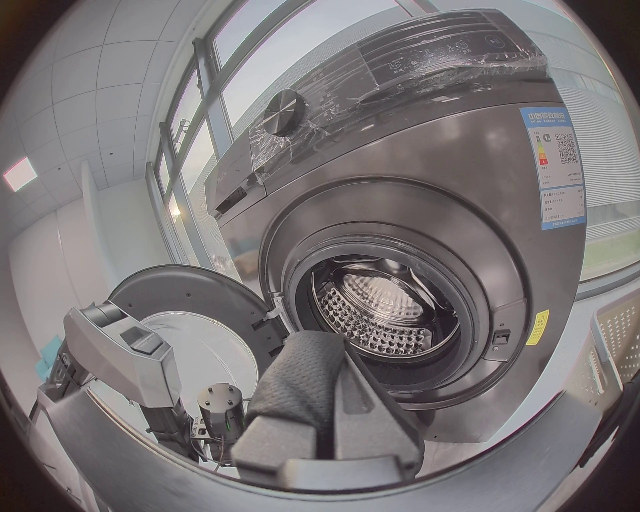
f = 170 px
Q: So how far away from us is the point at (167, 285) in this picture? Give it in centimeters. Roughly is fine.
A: 24
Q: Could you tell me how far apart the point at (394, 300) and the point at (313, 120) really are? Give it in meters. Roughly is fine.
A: 0.53
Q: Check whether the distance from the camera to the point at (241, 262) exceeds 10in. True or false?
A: True
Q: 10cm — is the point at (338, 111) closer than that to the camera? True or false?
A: False
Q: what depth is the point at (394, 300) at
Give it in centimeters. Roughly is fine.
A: 52
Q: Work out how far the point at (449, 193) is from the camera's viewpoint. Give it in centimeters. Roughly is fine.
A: 13
